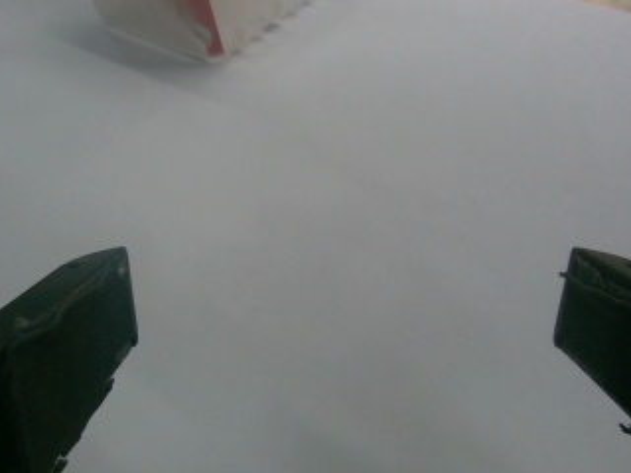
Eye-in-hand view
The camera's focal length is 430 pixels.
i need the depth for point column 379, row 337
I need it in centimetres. 19.2cm
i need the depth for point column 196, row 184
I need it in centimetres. 24.1cm
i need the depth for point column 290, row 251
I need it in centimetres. 21.7cm
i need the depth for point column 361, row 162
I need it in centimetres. 25.7cm
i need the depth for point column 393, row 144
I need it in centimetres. 26.8cm
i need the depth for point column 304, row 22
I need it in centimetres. 35.6cm
